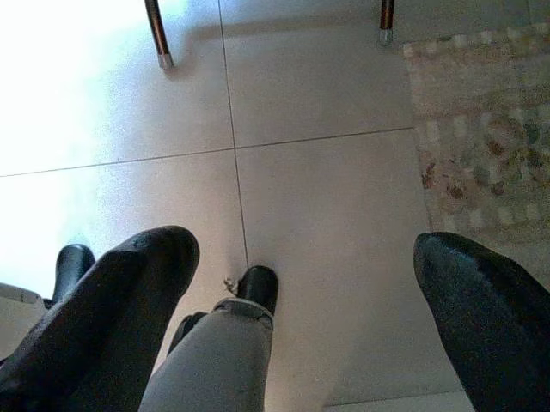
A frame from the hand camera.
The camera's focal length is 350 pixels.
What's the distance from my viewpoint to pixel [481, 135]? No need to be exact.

about 27 inches

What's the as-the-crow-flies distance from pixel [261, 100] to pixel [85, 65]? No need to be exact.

about 14 inches

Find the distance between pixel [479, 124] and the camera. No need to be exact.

about 27 inches

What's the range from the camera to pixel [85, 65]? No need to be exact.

about 27 inches

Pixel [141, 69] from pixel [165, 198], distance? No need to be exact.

about 10 inches

